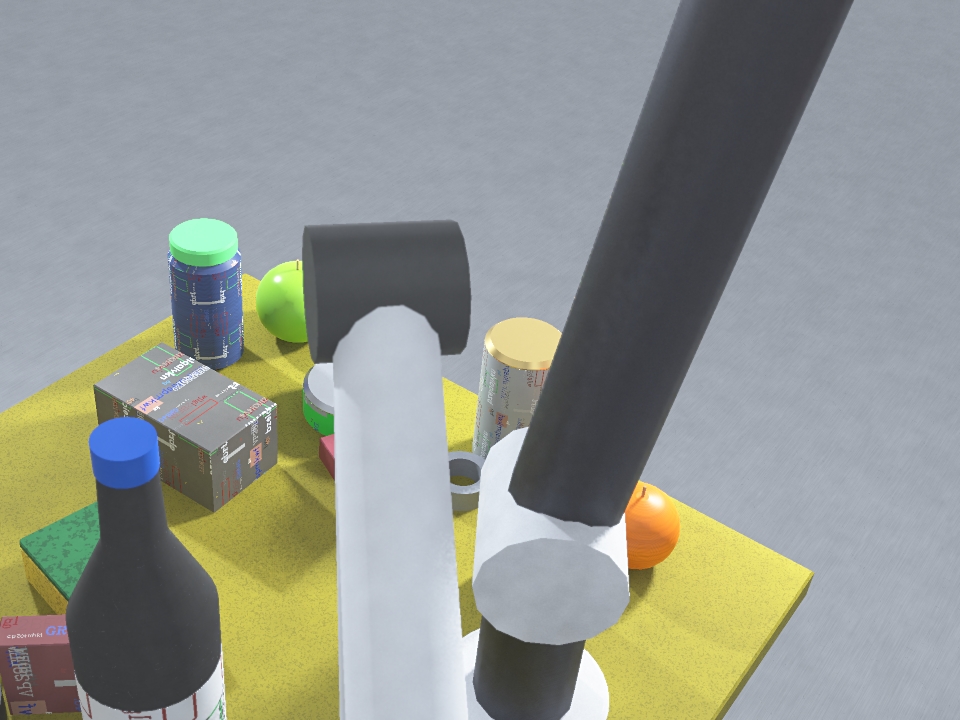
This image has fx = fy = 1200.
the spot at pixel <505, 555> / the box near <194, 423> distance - 35.9 cm
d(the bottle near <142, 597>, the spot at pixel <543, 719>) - 29.0 cm
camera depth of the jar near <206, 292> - 100.6 cm
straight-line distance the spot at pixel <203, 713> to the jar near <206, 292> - 44.9 cm
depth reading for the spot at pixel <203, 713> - 63.8 cm
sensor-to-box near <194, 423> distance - 91.3 cm
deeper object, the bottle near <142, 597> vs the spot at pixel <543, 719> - the spot at pixel <543, 719>
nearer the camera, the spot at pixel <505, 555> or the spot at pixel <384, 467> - the spot at pixel <384, 467>
